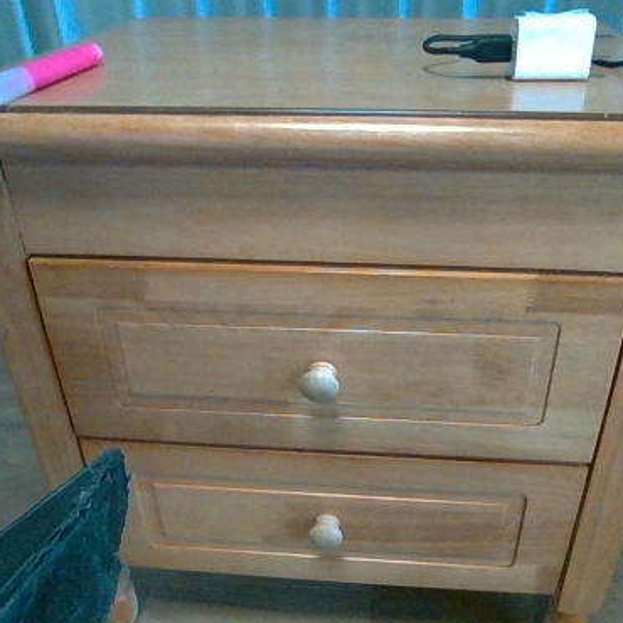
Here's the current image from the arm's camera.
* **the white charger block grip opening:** 4.8 centimeters
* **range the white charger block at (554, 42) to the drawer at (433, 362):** 21.0 centimeters
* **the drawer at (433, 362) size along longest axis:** 37.1 centimeters
